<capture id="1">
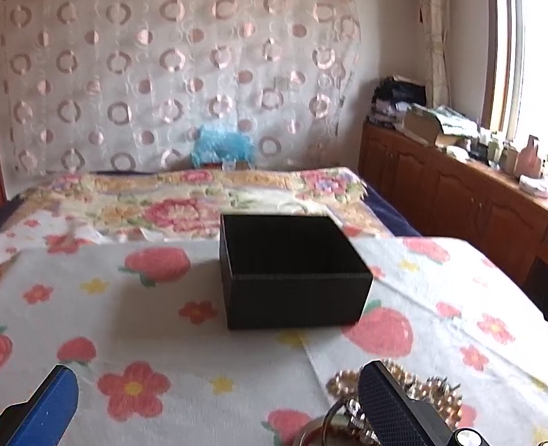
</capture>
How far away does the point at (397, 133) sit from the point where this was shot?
6.7 feet
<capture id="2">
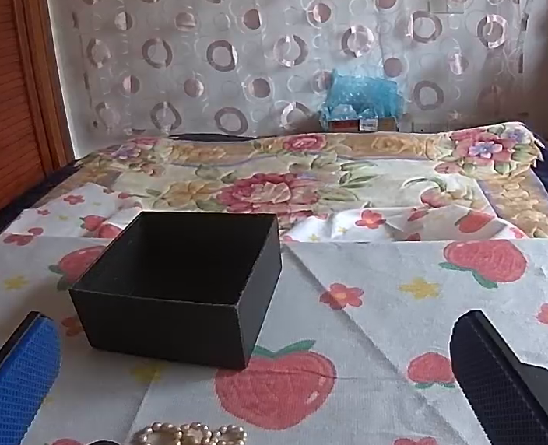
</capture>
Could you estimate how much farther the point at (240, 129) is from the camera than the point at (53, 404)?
6.6 feet
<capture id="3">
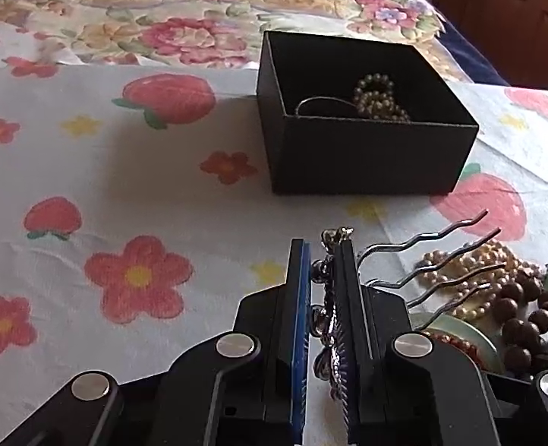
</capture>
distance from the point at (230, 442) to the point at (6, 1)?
4.4 feet
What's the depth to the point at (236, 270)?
0.8 feet
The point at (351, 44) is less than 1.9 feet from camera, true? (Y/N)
Y
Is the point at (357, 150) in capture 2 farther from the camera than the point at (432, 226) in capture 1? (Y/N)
N
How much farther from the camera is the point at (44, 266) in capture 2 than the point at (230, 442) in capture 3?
1.3 feet
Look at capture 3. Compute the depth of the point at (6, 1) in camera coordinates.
3.3 feet
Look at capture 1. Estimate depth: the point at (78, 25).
5.2 feet
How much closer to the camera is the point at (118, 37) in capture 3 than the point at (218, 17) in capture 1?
2.6 feet
